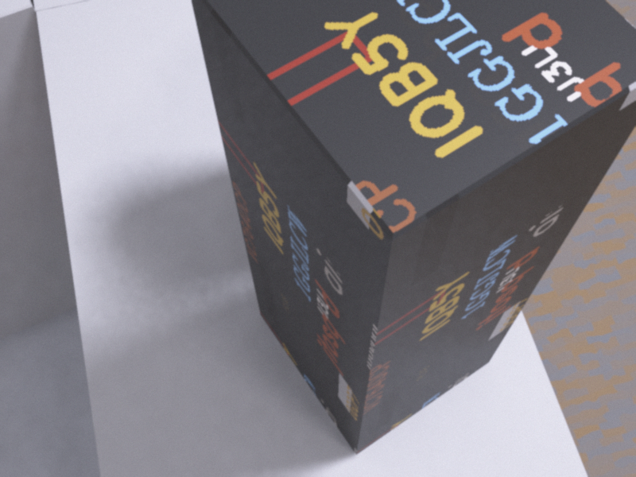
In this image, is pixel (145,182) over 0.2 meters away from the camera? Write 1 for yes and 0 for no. 1
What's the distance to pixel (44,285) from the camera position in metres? From the viewpoint of this photo, pixel (44,285) is 0.663 meters away.
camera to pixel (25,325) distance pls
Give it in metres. From the look of it, pixel (25,325) is 0.707 meters from the camera.
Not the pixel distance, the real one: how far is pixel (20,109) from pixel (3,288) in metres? Pixel (20,109) and pixel (3,288) sit about 0.214 meters from each other.
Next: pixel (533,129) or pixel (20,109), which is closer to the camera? Depth-wise, of pixel (533,129) and pixel (20,109), the nearer is pixel (533,129).
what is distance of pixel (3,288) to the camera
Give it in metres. Looking through the camera, pixel (3,288) is about 0.639 meters away.
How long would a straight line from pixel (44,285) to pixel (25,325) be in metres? The straight-line distance between pixel (44,285) and pixel (25,325) is 0.066 meters.
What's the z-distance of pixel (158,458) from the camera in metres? From the lens, pixel (158,458) is about 0.315 meters away.
